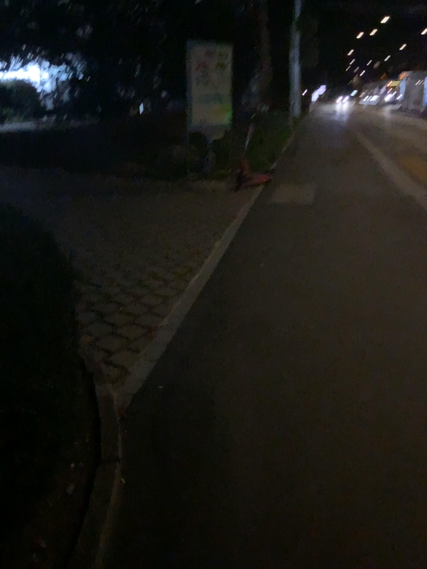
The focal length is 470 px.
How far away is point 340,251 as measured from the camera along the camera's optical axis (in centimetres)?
474

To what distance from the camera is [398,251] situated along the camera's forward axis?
15.4 feet

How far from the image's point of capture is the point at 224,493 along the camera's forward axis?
1.83 metres

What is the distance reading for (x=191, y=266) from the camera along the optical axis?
4367 mm

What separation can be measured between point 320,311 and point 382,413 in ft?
3.93

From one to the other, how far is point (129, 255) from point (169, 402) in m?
2.45

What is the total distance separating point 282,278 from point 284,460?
223 cm

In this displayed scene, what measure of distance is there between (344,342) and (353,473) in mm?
1144

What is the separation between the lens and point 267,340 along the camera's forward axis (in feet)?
9.86

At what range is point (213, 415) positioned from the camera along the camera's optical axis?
7.49 feet

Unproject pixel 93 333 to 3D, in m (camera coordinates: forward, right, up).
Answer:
(3.05, -0.77, -0.36)

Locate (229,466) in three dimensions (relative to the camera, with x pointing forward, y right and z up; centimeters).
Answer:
(196, 7, -78)

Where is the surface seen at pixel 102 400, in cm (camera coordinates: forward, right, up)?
(229, -53, -59)

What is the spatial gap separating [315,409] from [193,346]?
90cm

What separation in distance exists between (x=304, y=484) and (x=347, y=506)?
18cm

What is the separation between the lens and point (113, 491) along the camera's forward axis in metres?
1.71

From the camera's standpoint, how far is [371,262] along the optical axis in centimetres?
442

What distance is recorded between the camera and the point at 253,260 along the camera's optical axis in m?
4.53
